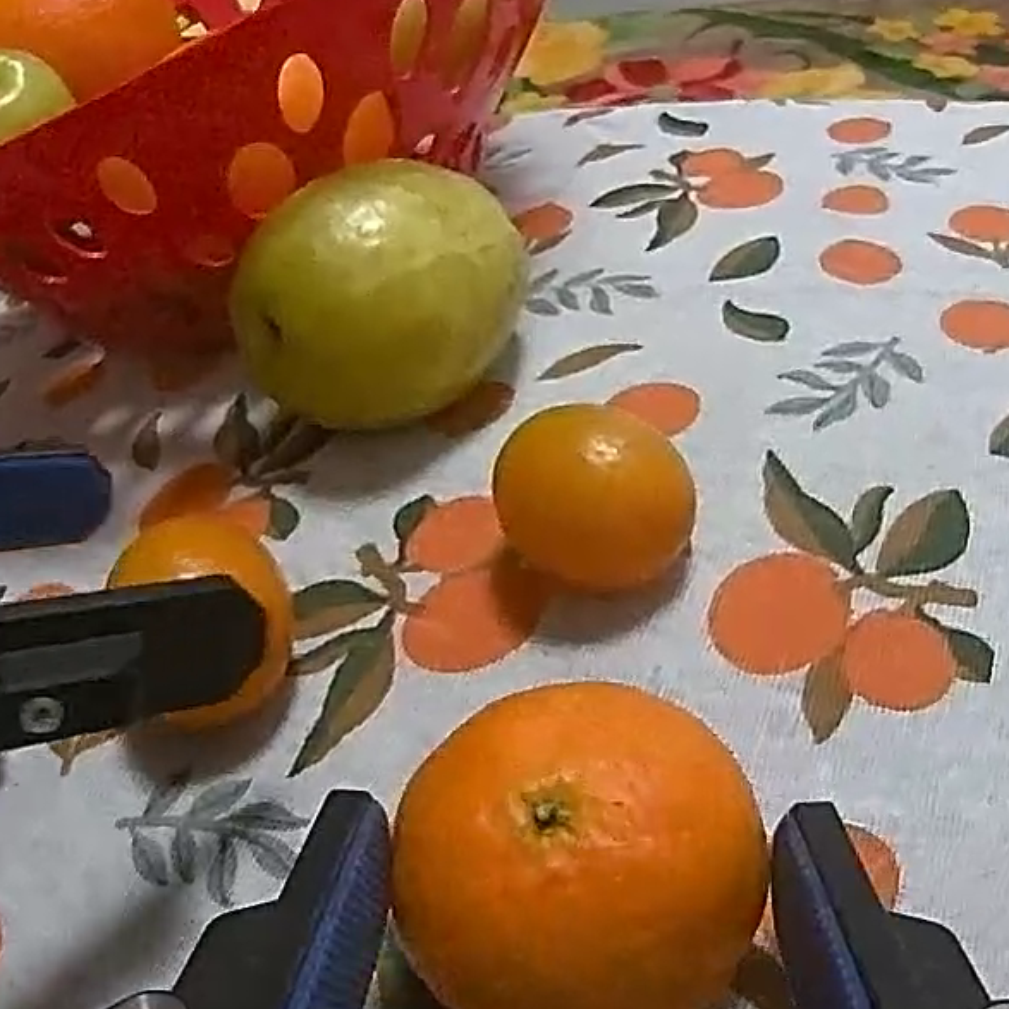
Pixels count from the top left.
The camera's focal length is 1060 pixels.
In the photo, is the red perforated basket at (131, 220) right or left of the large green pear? left
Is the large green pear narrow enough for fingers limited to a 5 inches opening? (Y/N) Y
